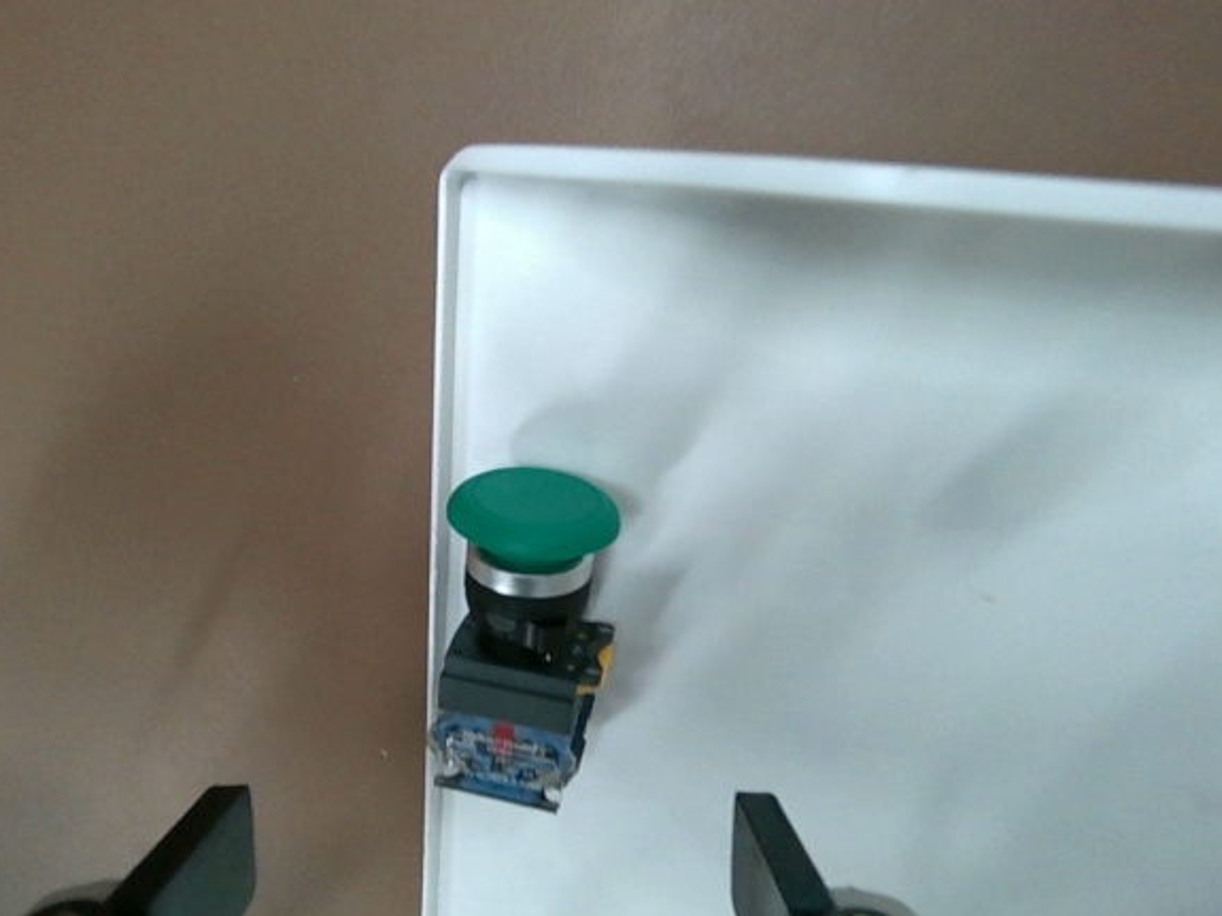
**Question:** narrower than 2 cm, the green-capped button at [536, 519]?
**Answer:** nope

